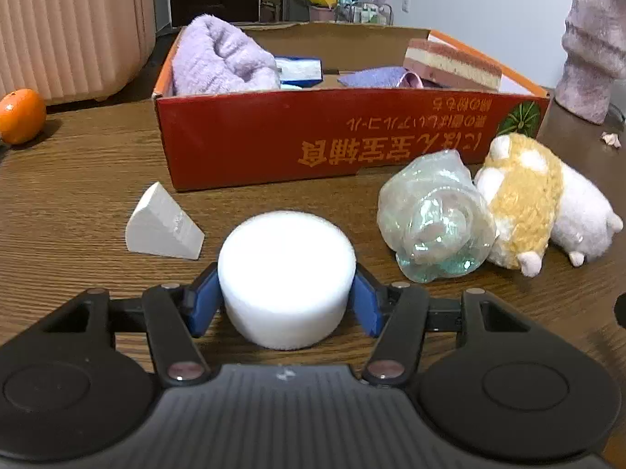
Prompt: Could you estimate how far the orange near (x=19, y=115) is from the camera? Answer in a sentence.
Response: In this image, the depth of the orange near (x=19, y=115) is roughly 26.3 cm.

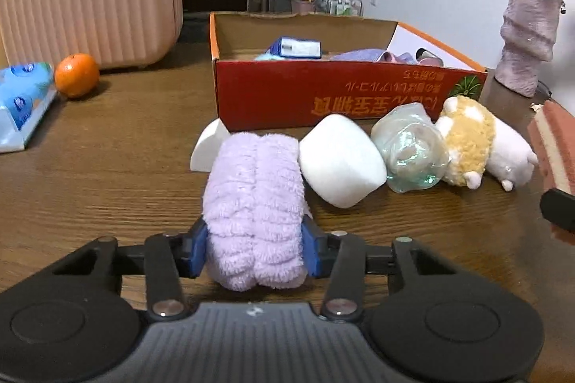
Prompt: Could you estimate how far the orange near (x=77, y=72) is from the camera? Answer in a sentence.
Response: In this image, the depth of the orange near (x=77, y=72) is roughly 31.9 cm.

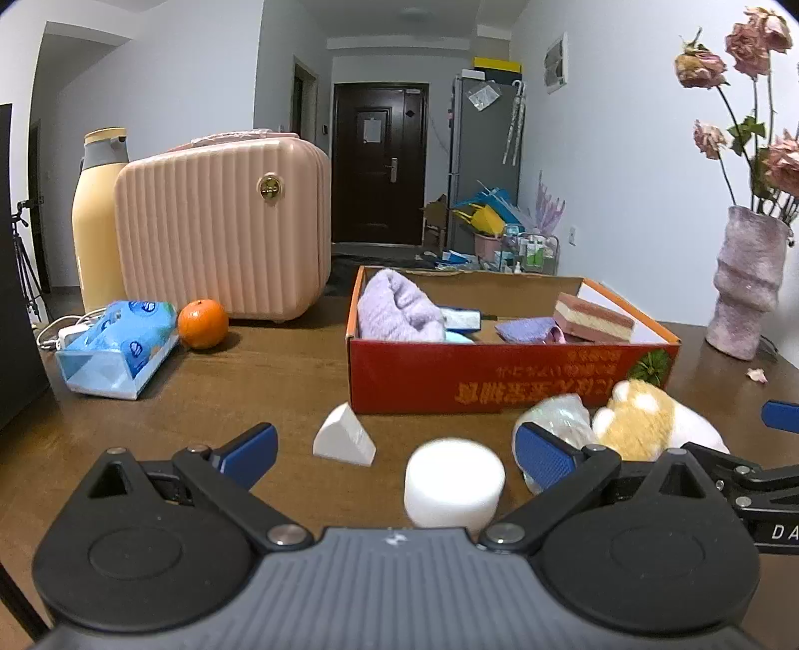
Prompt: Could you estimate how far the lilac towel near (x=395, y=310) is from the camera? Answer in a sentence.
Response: In this image, the depth of the lilac towel near (x=395, y=310) is roughly 30.2 cm.

